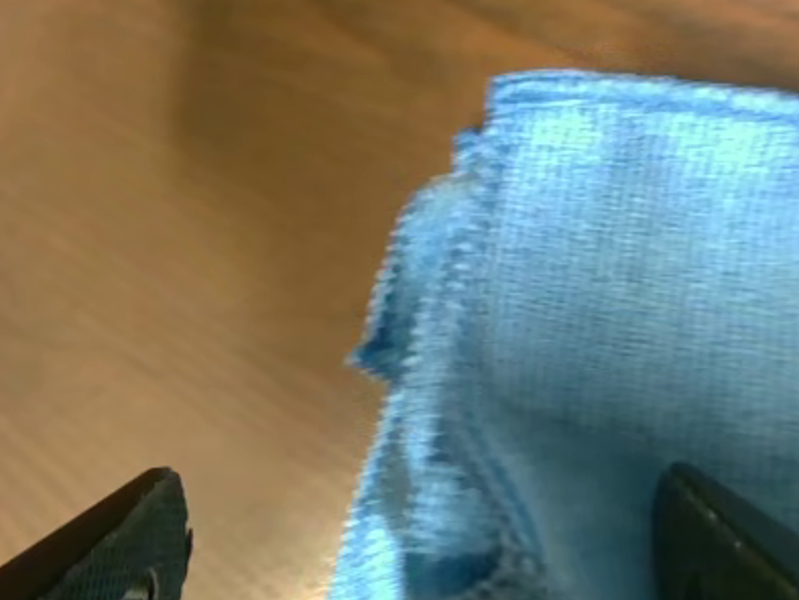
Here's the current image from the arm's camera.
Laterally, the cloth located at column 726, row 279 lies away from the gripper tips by 2.3 inches to the right.
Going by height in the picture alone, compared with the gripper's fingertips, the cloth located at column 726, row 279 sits higher.
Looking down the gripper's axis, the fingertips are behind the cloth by 1.5 inches.
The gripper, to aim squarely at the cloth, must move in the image up.
